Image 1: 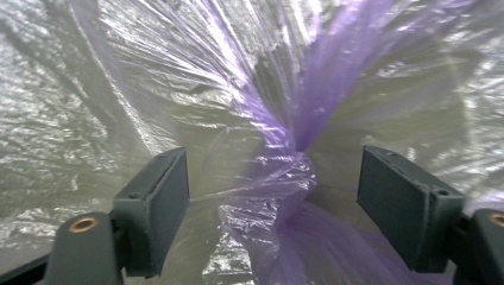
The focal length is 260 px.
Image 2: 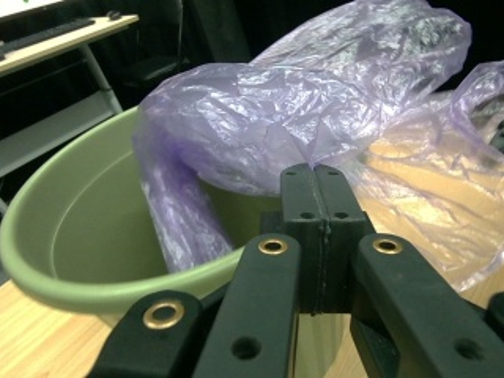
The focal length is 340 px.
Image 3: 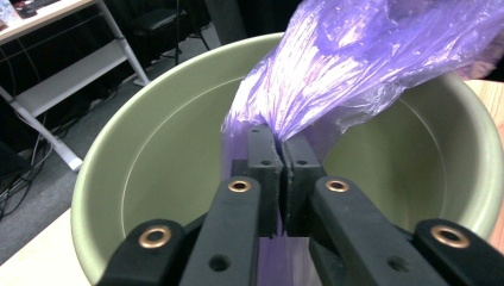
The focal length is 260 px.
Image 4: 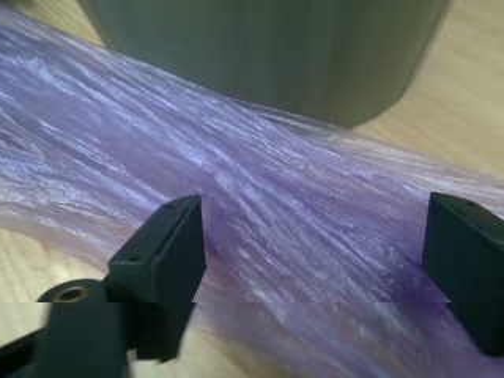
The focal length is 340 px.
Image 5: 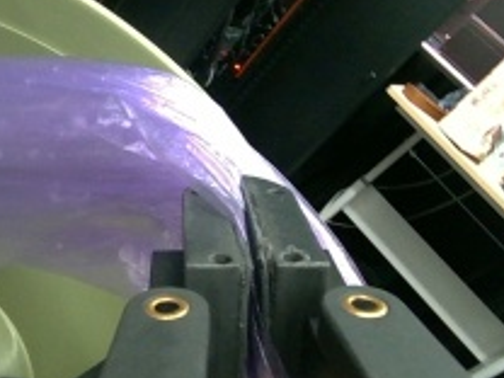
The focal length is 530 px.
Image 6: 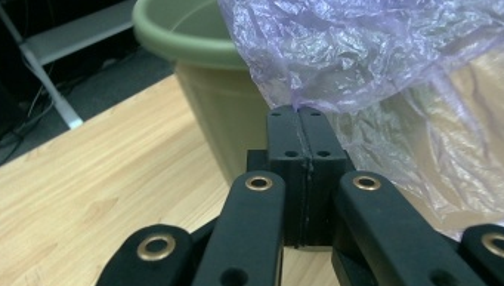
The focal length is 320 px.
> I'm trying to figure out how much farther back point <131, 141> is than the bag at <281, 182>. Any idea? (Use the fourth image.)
0.023 metres.
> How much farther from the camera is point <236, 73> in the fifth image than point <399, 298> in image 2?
2.049 metres.
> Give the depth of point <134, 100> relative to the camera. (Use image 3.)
0.194 metres.
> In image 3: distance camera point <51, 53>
1.631 metres.
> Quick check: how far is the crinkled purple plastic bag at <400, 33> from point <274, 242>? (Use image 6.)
0.098 metres.
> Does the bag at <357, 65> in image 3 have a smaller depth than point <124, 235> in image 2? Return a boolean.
True
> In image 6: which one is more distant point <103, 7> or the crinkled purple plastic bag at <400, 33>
Point <103, 7>.
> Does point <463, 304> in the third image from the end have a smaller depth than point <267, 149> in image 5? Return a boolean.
True
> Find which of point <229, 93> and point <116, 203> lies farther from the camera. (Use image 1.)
Point <229, 93>.
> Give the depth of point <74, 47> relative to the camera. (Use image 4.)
0.182 metres.
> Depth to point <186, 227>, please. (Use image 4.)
0.082 metres.
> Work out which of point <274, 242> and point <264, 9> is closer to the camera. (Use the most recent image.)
Point <274, 242>.
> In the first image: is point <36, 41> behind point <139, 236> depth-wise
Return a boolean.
True
